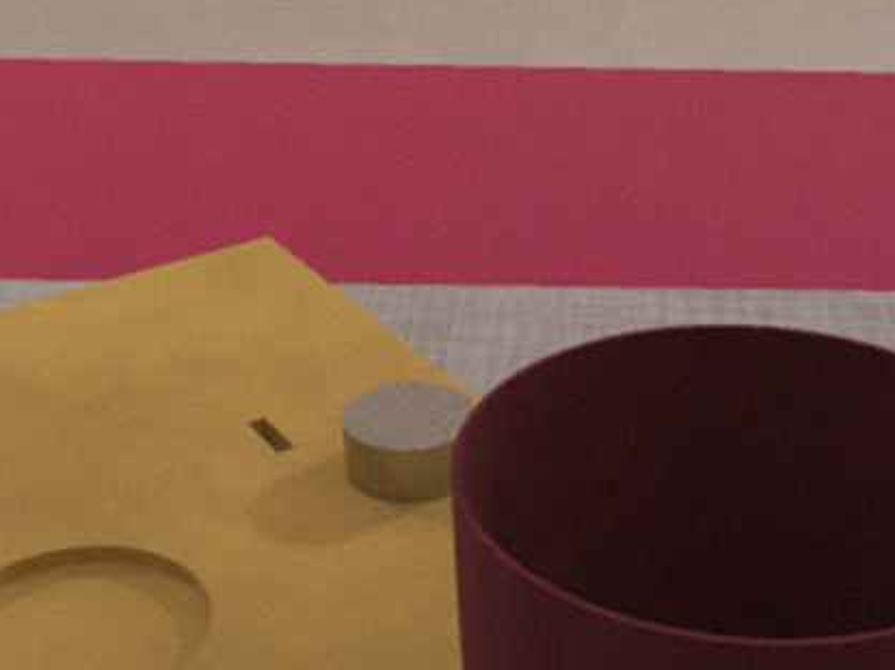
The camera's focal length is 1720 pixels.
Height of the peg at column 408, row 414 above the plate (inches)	0.5
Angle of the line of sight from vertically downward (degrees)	62
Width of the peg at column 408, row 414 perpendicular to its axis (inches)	1.1
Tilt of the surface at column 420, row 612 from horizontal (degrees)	0
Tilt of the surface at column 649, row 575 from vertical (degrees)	3
